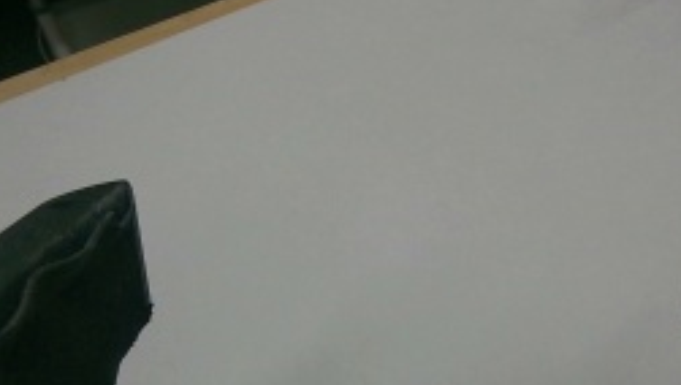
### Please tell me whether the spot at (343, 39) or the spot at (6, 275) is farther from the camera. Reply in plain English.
Of the spot at (343, 39) and the spot at (6, 275), the more distant from the viewpoint is the spot at (343, 39).

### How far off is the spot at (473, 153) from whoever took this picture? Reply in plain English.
The distance from the camera to the spot at (473, 153) is 10.0 inches.

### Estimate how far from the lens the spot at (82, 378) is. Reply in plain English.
Along the camera's viewing axis, the spot at (82, 378) is 3.0 inches out.

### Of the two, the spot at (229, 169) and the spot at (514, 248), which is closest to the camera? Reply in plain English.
Measured from the camera, the closer of the spot at (229, 169) and the spot at (514, 248) is the spot at (514, 248).

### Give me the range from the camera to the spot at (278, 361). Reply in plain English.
The camera is separated from the spot at (278, 361) by 7.0 inches.

